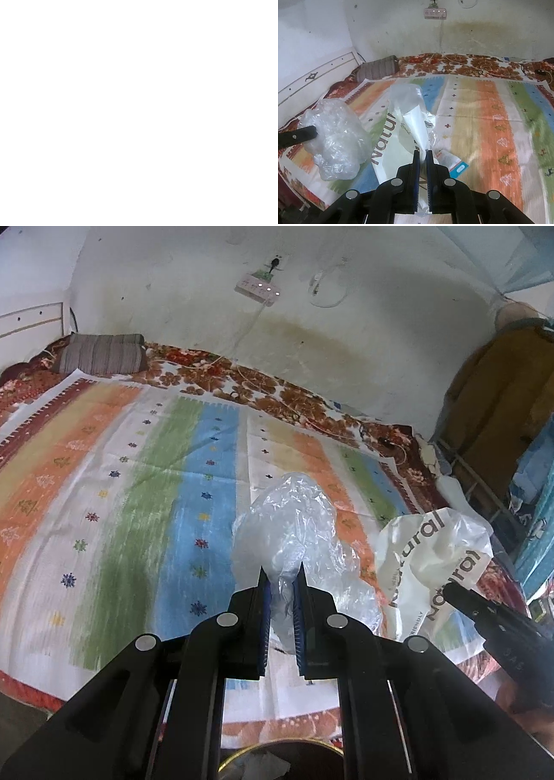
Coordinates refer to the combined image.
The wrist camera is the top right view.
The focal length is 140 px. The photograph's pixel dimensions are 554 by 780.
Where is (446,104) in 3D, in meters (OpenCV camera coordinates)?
(0.135, -0.033, 0.627)

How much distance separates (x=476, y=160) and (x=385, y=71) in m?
1.022

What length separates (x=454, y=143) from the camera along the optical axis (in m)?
0.431

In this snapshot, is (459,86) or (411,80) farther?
(411,80)

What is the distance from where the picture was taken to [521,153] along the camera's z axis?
0.333m

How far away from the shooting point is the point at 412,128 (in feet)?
0.400

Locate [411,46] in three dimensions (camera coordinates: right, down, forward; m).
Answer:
(-0.047, -0.597, 1.229)

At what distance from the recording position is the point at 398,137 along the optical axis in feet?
0.497

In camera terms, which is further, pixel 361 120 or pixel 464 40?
pixel 464 40

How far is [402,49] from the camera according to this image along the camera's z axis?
50.07 inches

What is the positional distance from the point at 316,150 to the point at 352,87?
101.7 centimetres

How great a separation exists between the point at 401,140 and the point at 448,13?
1171mm

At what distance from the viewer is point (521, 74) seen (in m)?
0.769

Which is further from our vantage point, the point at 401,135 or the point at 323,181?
the point at 323,181

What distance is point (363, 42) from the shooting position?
1.364 metres

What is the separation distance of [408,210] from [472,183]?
30.2 cm

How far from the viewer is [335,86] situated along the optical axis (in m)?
1.089
